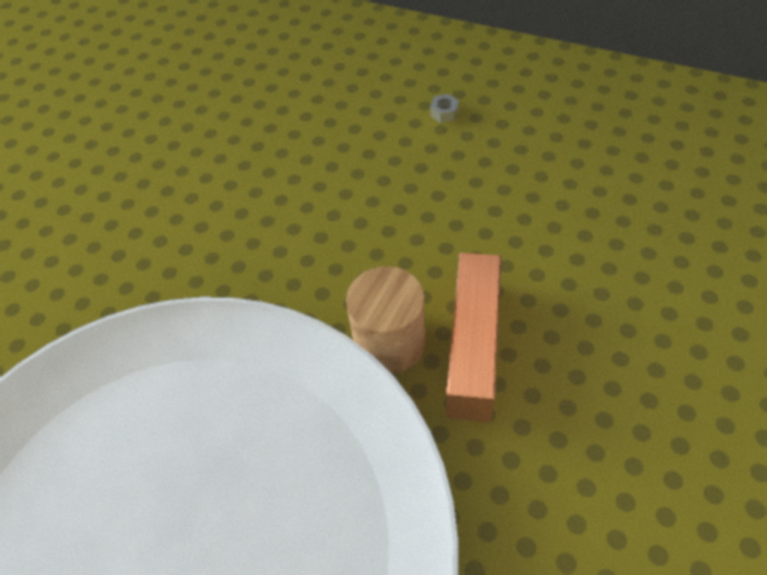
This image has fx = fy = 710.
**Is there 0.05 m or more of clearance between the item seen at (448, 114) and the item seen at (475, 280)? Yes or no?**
yes

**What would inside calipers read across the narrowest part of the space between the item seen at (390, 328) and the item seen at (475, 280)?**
roughly 0.01 m

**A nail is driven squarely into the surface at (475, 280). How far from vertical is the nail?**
roughly 0°

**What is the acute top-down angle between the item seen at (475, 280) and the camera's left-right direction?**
roughly 82°

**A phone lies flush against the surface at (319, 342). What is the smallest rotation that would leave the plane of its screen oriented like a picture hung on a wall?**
roughly 59°

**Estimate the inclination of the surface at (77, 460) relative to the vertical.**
roughly 90°

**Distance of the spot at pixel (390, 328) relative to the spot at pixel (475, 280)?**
roughly 0.04 m

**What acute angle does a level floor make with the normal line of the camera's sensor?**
roughly 56°

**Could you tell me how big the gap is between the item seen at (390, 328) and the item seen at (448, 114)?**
roughly 0.12 m

